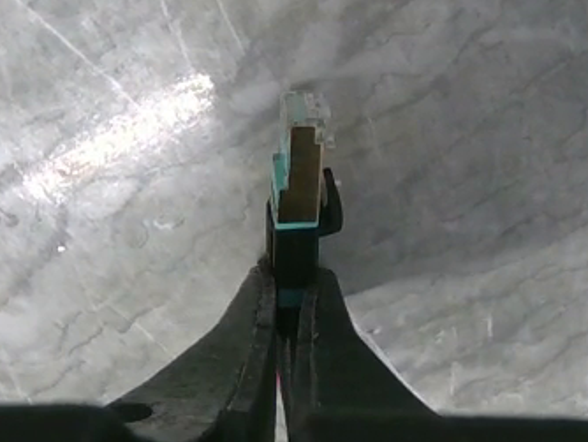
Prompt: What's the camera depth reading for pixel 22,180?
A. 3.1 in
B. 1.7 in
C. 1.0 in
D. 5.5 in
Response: D

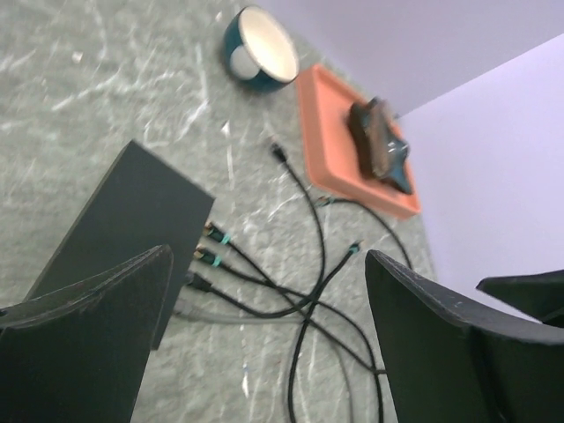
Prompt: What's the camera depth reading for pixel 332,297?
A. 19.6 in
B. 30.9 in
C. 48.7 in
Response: A

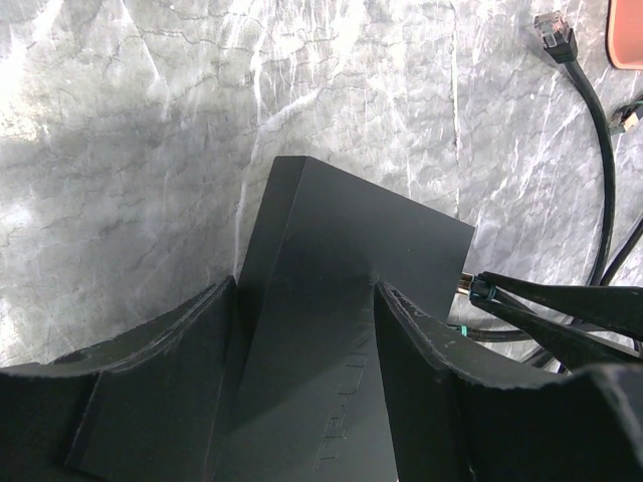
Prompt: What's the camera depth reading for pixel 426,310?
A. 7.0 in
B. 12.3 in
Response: A

